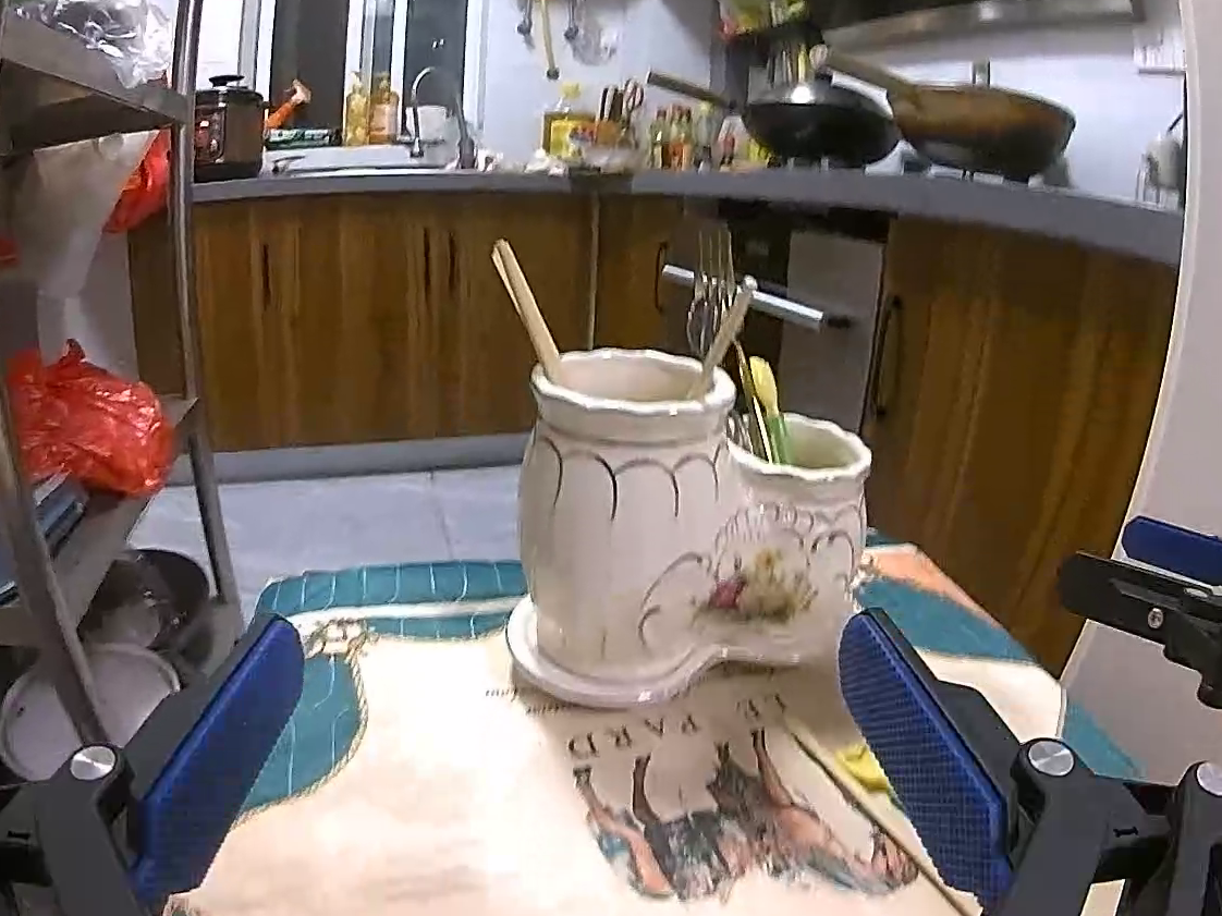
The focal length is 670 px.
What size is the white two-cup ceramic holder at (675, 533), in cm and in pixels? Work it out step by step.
Actual size ~ 14.9 cm
Edge pixels: (675, 694), (704, 368)
Size in pixels = sqrt((704 - 675)**2 + (694 - 368)**2) = 327 px
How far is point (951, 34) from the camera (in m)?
1.064
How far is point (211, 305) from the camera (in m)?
1.476
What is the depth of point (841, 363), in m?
0.818
